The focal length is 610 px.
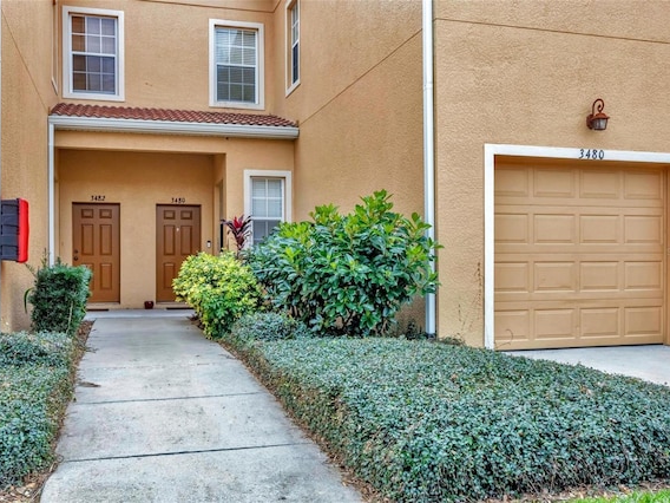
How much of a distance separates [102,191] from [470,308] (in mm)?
8598

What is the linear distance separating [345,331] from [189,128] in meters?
5.95

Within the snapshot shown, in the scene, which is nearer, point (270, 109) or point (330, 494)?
point (330, 494)

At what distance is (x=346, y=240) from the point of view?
699 cm

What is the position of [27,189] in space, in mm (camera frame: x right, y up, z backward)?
(-4225, 852, -8374)

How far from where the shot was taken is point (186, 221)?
13.3m

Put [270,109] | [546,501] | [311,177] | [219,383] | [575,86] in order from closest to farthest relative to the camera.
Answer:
[546,501] → [219,383] → [575,86] → [311,177] → [270,109]

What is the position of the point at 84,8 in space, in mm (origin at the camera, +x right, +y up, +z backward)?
(-5059, 4892, -12299)

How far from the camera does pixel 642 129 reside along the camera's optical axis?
771 centimetres

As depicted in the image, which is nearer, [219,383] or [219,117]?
[219,383]

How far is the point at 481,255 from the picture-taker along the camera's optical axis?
7.23 meters

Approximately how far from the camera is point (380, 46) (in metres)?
8.50

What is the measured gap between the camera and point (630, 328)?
7999 millimetres

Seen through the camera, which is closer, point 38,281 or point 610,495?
point 610,495

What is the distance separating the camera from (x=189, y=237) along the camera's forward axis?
13.3 m

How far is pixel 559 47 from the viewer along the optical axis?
746 centimetres

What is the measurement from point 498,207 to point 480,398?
13.1ft

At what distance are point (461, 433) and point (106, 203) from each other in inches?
430

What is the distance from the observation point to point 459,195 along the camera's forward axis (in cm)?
715

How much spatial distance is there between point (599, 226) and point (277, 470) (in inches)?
226

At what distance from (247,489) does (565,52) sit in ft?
21.0

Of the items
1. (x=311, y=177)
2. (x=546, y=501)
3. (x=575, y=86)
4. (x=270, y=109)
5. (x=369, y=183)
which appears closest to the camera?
(x=546, y=501)

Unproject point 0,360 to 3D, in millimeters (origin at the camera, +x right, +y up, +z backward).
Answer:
(-2859, -933, -5206)
